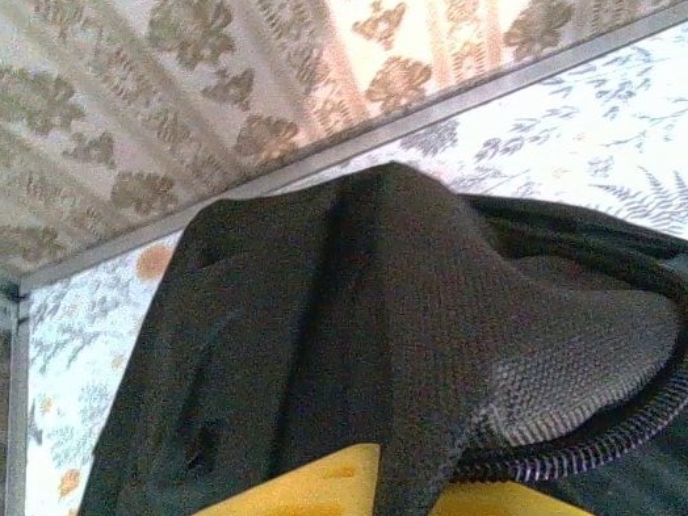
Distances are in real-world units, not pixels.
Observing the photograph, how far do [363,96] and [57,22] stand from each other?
25.4 centimetres

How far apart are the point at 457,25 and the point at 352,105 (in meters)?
0.121

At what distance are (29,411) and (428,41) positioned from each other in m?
0.512

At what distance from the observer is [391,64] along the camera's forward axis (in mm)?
481

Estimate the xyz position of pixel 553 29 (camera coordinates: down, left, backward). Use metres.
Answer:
(-0.220, -0.202, -0.487)

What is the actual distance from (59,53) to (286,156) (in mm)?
218

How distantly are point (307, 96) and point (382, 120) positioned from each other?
8.4cm

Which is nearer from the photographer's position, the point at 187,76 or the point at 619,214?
the point at 619,214

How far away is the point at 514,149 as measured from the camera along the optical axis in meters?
0.459

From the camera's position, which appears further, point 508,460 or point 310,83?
point 310,83

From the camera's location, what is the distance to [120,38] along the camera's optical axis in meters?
0.402

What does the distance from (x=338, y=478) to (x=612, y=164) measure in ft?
1.415

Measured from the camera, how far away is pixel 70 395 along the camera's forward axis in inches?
19.34

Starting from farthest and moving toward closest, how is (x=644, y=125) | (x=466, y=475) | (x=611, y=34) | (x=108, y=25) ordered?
(x=611, y=34) > (x=644, y=125) > (x=108, y=25) > (x=466, y=475)

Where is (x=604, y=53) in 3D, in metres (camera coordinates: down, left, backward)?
(-0.196, -0.249, -0.479)

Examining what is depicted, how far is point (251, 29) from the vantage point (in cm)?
42.1

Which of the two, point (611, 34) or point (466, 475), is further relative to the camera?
point (611, 34)

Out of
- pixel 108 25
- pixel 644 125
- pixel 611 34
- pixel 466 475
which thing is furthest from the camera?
pixel 611 34

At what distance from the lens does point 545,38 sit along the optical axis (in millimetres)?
495

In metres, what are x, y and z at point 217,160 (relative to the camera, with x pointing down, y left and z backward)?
(-0.098, 0.127, -0.530)

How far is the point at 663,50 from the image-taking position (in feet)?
1.495

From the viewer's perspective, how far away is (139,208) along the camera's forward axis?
560 millimetres

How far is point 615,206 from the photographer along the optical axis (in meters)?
0.406
